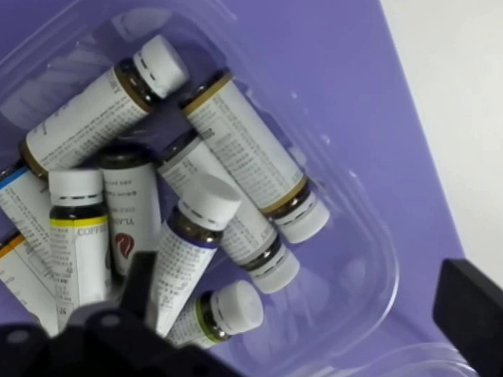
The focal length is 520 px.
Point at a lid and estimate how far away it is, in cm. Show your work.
Pixel: (158, 59)
Edges: (143, 45), (177, 88)
Apparent span = √((177 - 143)² + (88 - 45)²) = 55 px
Physical span ≈ 2.1 cm
Depth = focal length · physical span / apparent span = 520 · 2.1 / 55 = 19.9 cm
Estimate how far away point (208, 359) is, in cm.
9.5
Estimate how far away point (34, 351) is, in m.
0.103
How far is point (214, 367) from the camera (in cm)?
9.3
